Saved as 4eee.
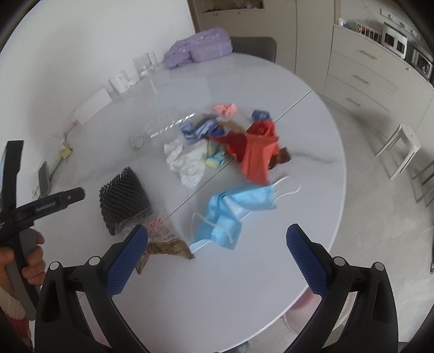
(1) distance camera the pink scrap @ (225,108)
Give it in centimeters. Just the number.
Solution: 41.1
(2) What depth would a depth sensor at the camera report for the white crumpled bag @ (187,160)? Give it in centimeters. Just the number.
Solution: 33.2
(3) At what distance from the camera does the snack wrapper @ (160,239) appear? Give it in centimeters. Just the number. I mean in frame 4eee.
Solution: 25.9
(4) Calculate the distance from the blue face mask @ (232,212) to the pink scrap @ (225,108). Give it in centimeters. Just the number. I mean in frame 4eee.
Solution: 28.6
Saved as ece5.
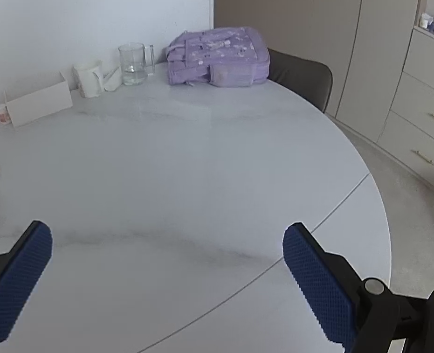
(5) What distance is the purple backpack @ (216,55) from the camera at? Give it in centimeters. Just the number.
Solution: 86.6
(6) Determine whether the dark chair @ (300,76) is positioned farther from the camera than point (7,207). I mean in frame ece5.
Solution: Yes
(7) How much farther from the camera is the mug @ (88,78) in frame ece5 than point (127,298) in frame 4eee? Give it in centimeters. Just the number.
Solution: 55.6
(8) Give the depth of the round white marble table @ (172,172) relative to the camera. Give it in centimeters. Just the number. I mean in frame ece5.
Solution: 59.7
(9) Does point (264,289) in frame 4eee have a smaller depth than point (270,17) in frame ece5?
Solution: Yes
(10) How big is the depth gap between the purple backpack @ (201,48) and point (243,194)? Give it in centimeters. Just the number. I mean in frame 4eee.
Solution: 35.7
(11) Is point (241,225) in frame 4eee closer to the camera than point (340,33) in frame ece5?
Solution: Yes
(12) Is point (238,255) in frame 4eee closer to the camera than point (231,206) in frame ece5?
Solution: Yes
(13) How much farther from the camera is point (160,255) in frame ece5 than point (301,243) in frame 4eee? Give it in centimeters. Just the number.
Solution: 36.9
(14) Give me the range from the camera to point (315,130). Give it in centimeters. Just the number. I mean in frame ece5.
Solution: 74.3
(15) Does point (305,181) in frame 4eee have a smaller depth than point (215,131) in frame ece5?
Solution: Yes
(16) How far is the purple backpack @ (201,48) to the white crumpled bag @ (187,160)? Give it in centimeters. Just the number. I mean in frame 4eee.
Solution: 62.8
